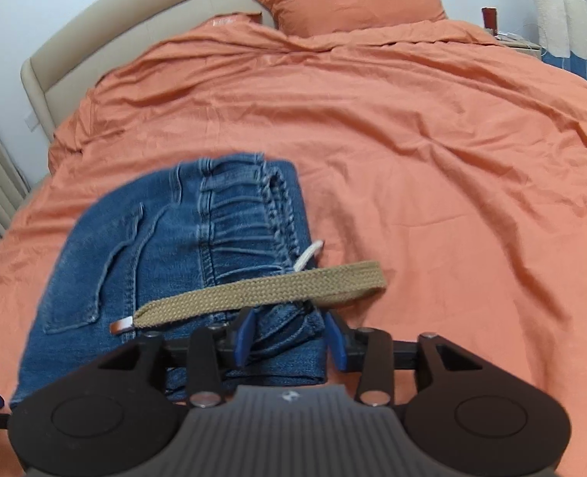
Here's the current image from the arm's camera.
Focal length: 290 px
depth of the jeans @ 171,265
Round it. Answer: 20 centimeters
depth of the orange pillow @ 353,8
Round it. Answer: 69 centimeters
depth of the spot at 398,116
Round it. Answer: 30 centimeters
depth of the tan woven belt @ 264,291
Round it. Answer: 14 centimeters
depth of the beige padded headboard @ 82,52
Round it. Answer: 80 centimeters
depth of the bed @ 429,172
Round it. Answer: 24 centimeters
